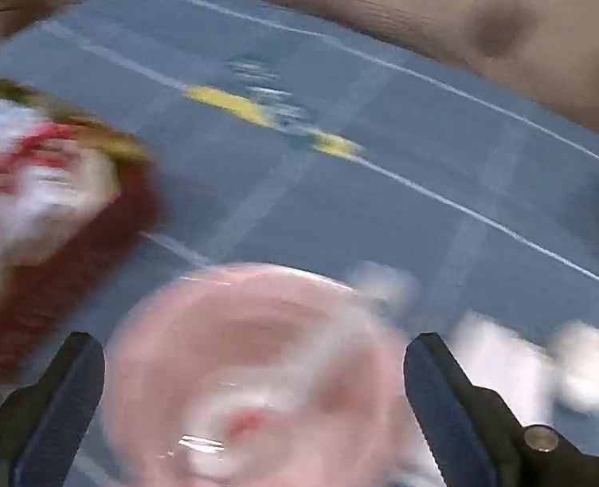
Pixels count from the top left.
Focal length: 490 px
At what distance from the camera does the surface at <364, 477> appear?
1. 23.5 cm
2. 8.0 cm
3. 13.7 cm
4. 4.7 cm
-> 3. 13.7 cm
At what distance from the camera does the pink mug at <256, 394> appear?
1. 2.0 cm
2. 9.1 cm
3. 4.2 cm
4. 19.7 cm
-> 4. 19.7 cm
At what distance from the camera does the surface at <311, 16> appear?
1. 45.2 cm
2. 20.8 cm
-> 1. 45.2 cm
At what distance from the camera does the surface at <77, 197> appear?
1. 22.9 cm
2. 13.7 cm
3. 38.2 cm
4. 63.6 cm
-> 1. 22.9 cm
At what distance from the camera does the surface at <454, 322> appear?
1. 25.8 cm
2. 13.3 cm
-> 1. 25.8 cm
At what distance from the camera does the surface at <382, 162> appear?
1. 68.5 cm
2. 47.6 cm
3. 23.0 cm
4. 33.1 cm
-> 4. 33.1 cm
